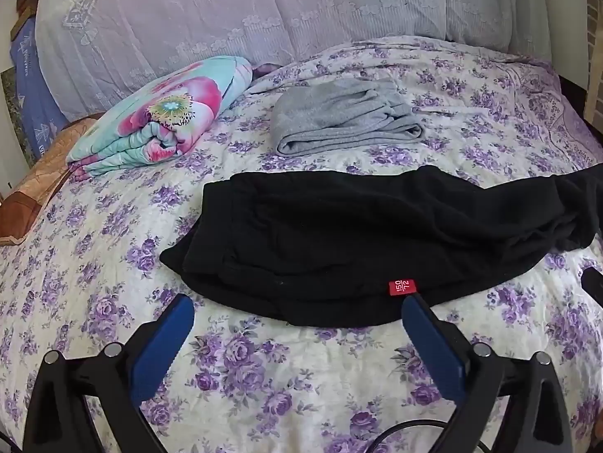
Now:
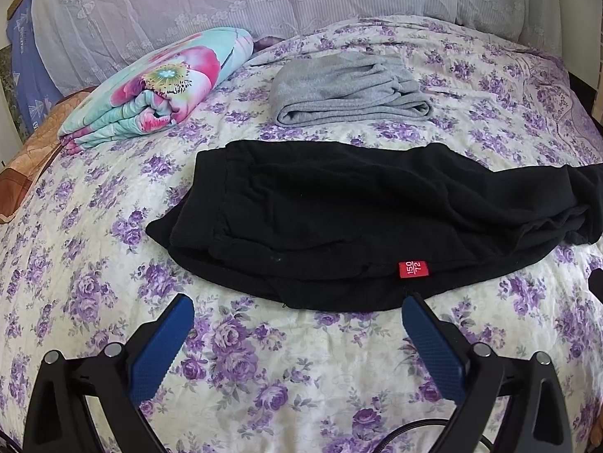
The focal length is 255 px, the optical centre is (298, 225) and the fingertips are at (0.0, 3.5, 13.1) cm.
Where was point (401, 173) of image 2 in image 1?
[392, 201]
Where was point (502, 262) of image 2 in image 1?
[490, 275]
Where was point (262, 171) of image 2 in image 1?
[265, 202]
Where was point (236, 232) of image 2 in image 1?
[243, 259]
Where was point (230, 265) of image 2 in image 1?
[238, 289]
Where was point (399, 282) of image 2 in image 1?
[391, 298]
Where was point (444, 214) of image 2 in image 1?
[432, 235]
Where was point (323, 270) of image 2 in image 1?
[322, 292]
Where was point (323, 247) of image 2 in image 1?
[322, 270]
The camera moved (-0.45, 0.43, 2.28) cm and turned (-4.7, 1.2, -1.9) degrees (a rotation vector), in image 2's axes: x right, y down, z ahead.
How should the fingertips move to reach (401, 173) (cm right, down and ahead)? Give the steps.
Same point in image 1: (392, 201)
Lens distortion: too large to triangulate
Estimated depth ~ 18.2 cm
Right of the camera ~ 8.0 cm
Down from the camera ~ -4.0 cm
Offset = (right, down, depth) - fingertips = (8.0, -4.0, 18.2) - (0.0, 3.5, 13.1) = (8.0, -7.5, 5.1) cm
Between the fingers? no
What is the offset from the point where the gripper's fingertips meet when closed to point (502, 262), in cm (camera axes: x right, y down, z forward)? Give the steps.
Same point in image 1: (490, 275)
Lens distortion: too large to triangulate
Estimated depth ~ 15.3 cm
Right of the camera ~ 16.4 cm
Down from the camera ~ 2.9 cm
Offset = (right, down, depth) - fingertips = (16.4, 2.9, 15.3) - (0.0, 3.5, 13.1) = (16.4, -0.6, 2.2) cm
Between the fingers? no
